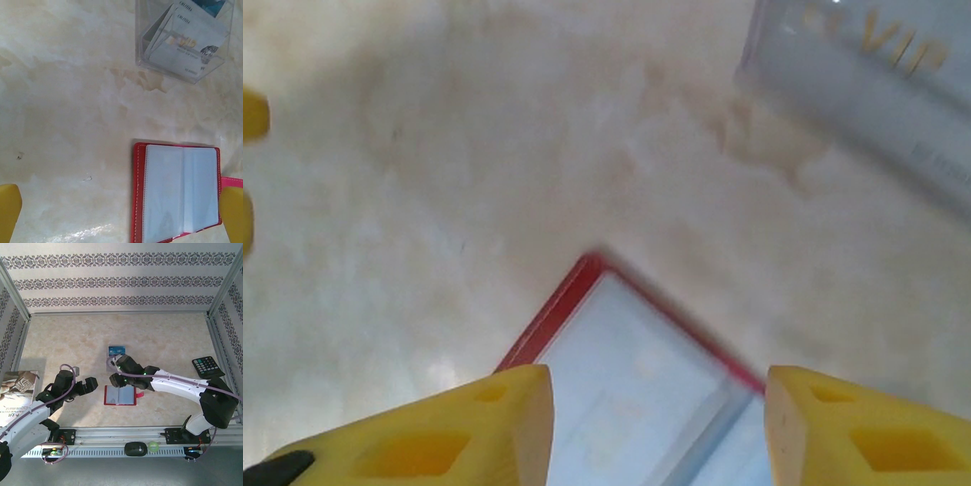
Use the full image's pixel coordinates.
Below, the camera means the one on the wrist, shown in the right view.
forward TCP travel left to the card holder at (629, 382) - 7.1 centimetres
